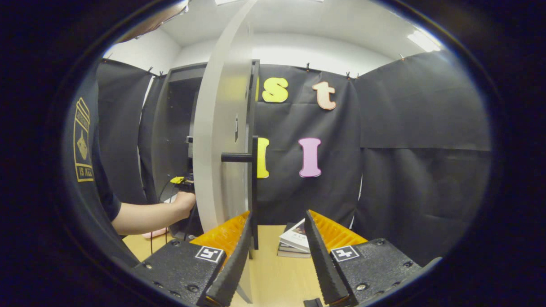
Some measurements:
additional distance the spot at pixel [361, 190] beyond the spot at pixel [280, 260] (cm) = 38.0
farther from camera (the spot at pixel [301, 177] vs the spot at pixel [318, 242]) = spot at pixel [301, 177]
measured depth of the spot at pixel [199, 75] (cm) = 45.2
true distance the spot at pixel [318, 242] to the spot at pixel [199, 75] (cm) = 66.7
